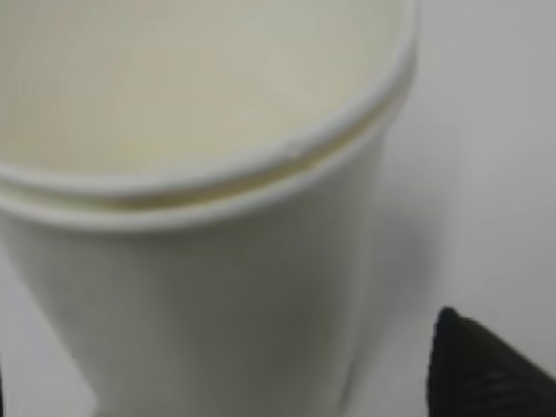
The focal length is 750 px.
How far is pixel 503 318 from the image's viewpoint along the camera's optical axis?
177mm

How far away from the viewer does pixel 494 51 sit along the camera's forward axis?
0.254 m

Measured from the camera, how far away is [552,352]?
170mm

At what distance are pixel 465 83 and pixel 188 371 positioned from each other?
0.155 meters

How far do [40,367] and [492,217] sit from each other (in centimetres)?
12.0

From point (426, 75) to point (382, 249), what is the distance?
7.8 cm

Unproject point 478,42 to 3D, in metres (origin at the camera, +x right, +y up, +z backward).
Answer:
(0.067, 0.056, -0.258)

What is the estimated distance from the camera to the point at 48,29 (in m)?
0.127

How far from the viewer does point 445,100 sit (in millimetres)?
237

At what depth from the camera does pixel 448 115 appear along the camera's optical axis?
0.232 m

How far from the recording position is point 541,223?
0.197m

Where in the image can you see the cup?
(171, 176)

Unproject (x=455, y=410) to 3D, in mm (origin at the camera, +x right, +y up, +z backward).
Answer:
(25, -28, -108)

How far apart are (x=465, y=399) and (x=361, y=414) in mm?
59

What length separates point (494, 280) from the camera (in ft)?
0.608
